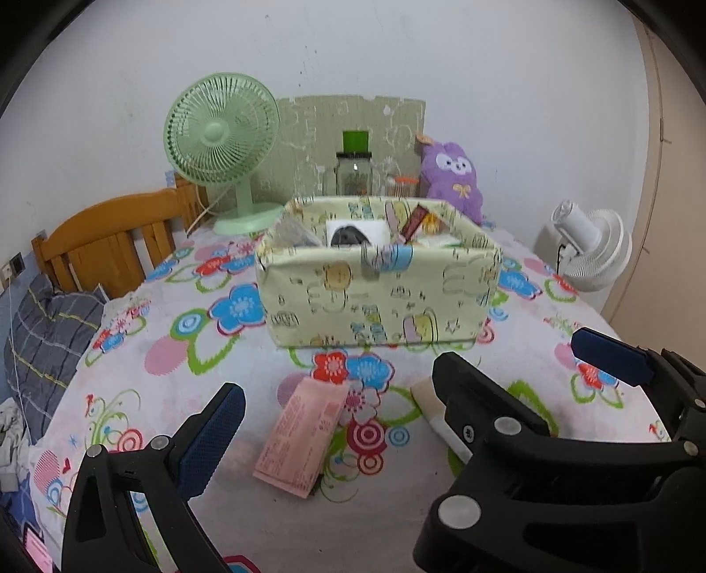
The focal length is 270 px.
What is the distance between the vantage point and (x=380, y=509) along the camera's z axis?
0.435ft

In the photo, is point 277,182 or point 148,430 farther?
point 277,182

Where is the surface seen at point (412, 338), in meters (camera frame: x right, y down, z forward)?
(0.050, 0.027, 0.239)

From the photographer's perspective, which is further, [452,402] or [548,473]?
[452,402]

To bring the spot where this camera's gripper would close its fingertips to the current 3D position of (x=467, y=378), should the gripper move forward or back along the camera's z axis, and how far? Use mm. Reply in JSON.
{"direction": "back", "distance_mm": 51}

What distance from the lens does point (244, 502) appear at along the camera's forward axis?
0.130m

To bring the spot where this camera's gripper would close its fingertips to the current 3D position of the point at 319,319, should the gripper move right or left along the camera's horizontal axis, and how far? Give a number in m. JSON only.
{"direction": "left", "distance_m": 0.029}

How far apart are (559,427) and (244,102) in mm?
579

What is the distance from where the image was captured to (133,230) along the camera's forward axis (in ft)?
1.941

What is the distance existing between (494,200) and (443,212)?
0.511m

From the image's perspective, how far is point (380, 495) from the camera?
0.140 m

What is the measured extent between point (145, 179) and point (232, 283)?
1.845ft

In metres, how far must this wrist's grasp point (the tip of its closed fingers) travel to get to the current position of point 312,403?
0.073

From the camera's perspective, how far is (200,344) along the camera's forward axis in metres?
0.246

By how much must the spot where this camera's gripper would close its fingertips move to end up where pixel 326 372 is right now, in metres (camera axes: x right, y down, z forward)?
(-0.024, 0.019, 0.093)

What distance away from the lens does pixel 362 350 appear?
0.244 metres

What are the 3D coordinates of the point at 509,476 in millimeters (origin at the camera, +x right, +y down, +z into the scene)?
(31, 34, 41)

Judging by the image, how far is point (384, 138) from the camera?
0.568 metres

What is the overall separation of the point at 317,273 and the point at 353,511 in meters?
0.162

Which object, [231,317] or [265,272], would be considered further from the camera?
[231,317]

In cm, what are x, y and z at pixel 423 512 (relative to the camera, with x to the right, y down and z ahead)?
(4.2, 12.6, 12.9)

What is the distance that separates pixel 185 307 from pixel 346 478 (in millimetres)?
277

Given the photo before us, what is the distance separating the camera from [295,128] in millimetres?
535

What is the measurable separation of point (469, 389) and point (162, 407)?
23.7cm

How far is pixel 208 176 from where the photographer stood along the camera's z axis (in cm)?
39.1

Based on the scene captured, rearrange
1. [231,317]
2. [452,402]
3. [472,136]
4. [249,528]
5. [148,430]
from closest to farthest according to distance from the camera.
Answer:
[452,402] → [249,528] → [148,430] → [231,317] → [472,136]

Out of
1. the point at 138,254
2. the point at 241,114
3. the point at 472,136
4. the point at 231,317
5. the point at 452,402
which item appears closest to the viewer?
the point at 452,402
